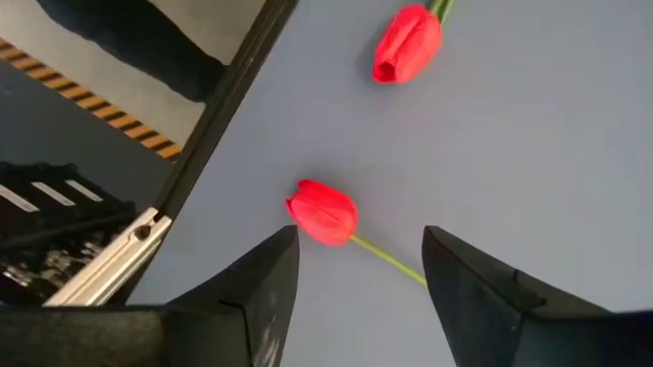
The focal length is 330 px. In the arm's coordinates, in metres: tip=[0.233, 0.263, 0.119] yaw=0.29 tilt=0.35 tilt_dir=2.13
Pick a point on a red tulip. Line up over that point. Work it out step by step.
Red tulip: pixel (323, 213)
Where the gripper would land: (363, 207)
Offset right in the image ≈ -0.024 m
Offset up in the image ≈ -0.002 m
Image right, in the arm's axes = (cos(yaw), sin(yaw)) = (cos(0.29), sin(0.29)) = (0.958, 0.286)
Image up, in the arm's axes = (-sin(yaw), cos(yaw)) = (-0.286, 0.958)
Move = offset right × image right + offset up × image up = -0.024 × (0.958, 0.286) + (-0.002) × (-0.286, 0.958) = (-0.022, -0.009) m
New position = tip + move = (0.233, 0.263) + (-0.022, -0.009) = (0.211, 0.254) m
Length of the move = √((-0.022)² + (-0.009)²) = 0.024 m
Lined up before moving (within 0.02 m)? 0.024 ≥ 0.02, so no
